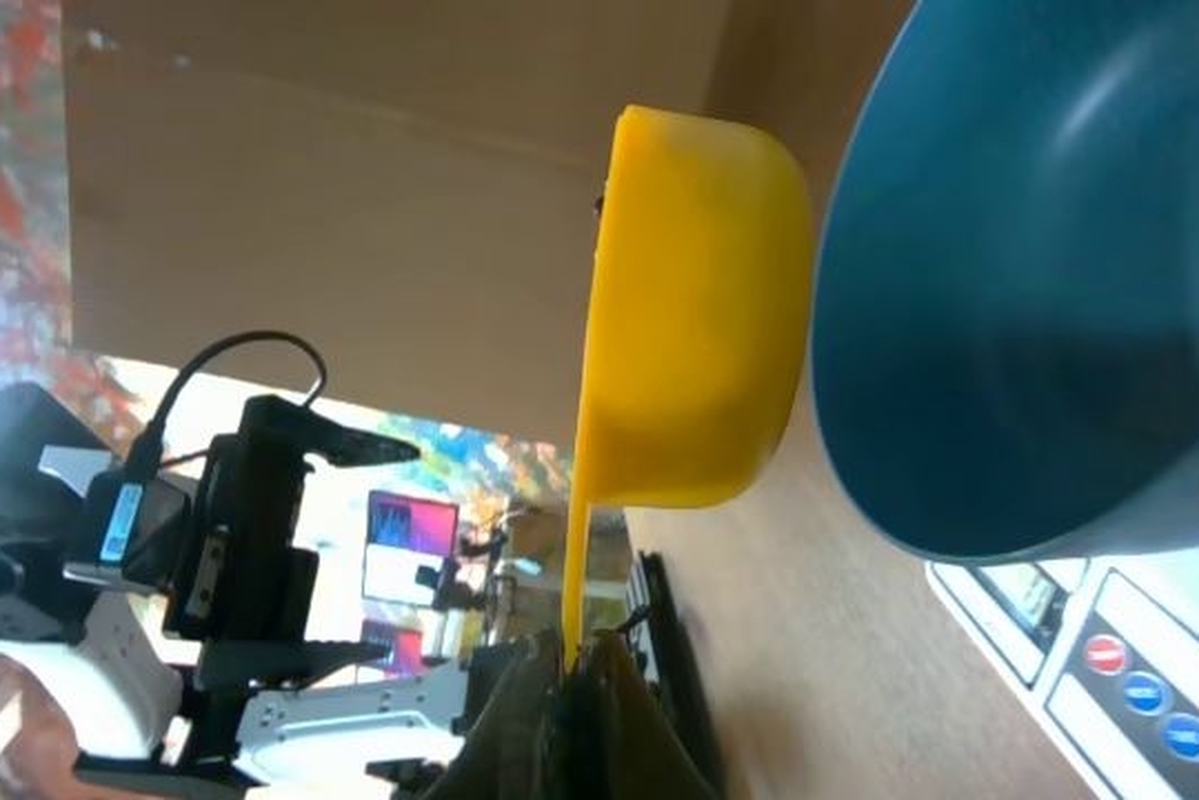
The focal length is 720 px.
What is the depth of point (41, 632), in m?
0.400
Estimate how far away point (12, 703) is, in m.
3.172
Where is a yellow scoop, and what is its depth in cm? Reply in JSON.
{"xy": [702, 290], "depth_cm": 10.2}
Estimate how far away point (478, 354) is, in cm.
103.5
